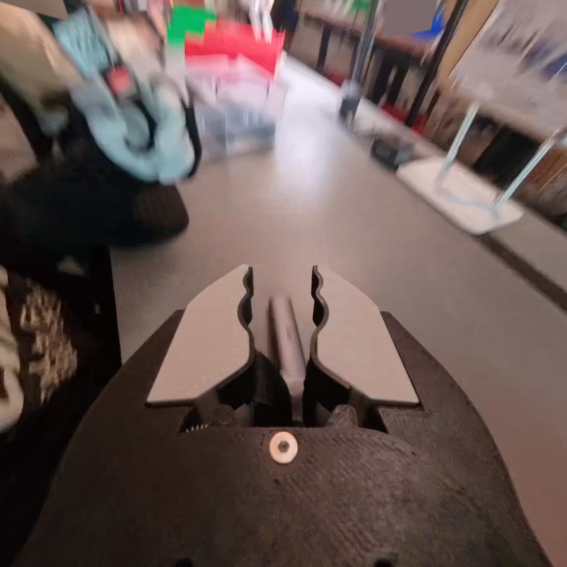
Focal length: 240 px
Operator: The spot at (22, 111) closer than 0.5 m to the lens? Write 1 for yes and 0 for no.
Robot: 0
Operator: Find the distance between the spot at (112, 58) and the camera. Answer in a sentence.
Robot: From the lens, the spot at (112, 58) is about 0.233 m away.
